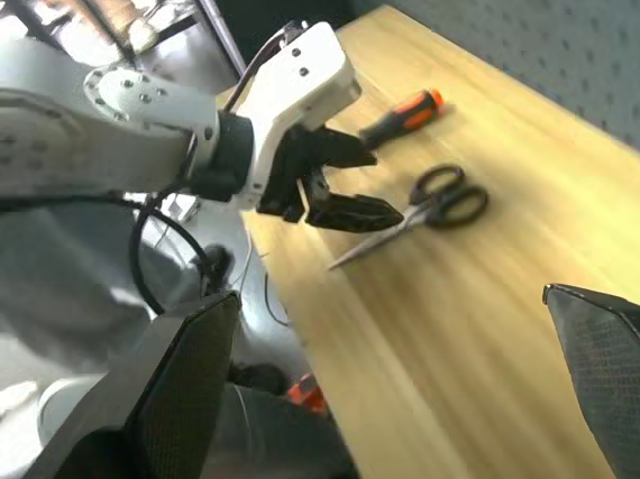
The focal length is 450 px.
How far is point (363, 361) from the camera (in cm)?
30.0
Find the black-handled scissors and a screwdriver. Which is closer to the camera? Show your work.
Black-handled scissors: at (442, 201), depth ≈ 35.2 cm
Screwdriver: at (416, 113), depth ≈ 40.9 cm
Compare the depths: 35.2 < 40.9
Answer: black-handled scissors
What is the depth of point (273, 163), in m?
0.265
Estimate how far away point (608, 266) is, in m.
0.284
